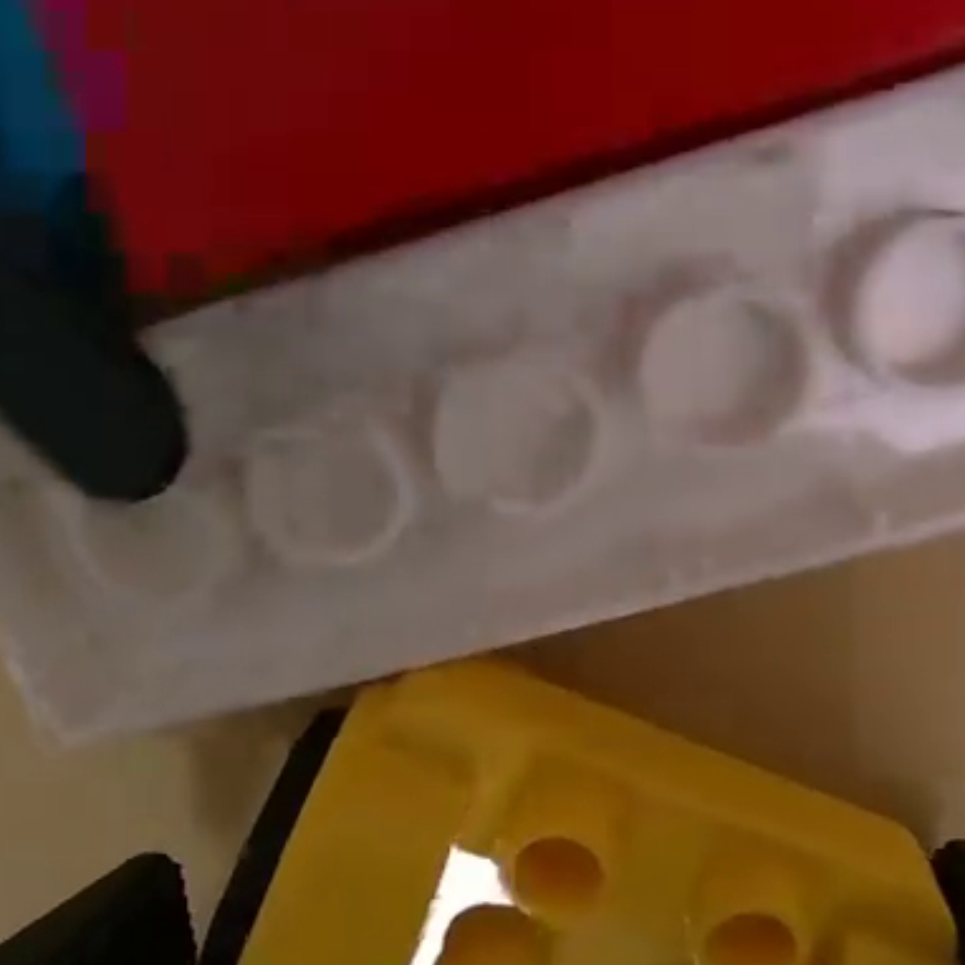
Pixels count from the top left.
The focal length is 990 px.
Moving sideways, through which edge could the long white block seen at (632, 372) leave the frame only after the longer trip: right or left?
left
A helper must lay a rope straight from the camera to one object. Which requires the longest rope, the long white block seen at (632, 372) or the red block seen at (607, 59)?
the long white block
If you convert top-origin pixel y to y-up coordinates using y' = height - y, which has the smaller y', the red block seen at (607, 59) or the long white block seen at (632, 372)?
the long white block
